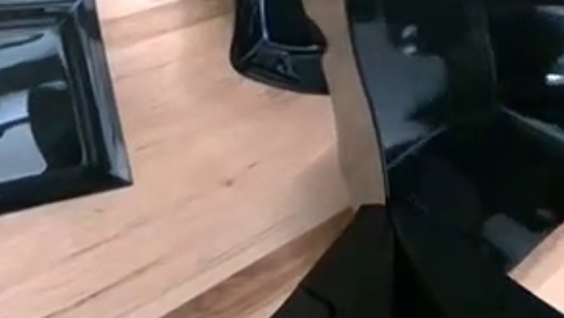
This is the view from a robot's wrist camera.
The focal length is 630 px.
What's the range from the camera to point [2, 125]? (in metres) 0.19 m.
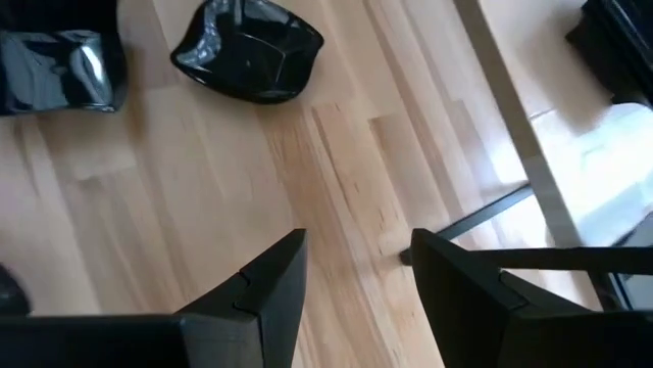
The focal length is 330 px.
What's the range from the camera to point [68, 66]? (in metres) 0.21 m.
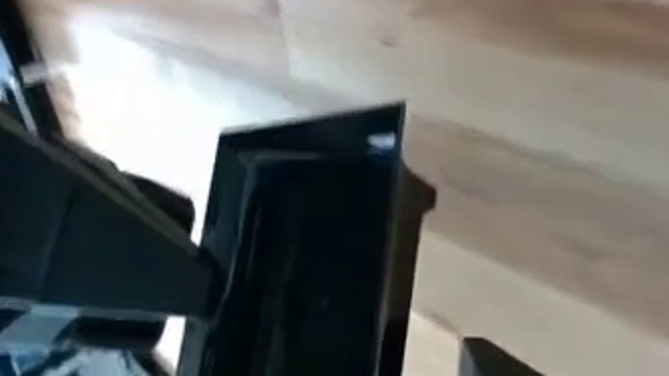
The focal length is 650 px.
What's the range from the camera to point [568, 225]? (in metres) 0.18 m.
